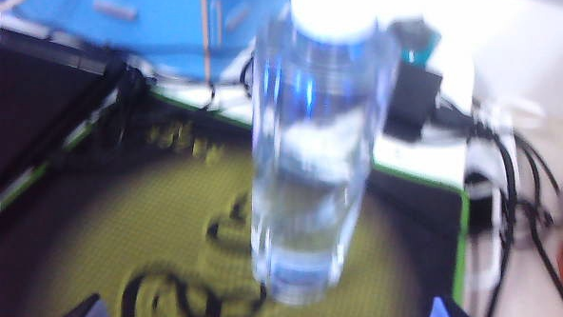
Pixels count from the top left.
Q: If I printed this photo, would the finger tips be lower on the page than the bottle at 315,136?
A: yes
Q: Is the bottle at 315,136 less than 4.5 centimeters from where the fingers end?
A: no
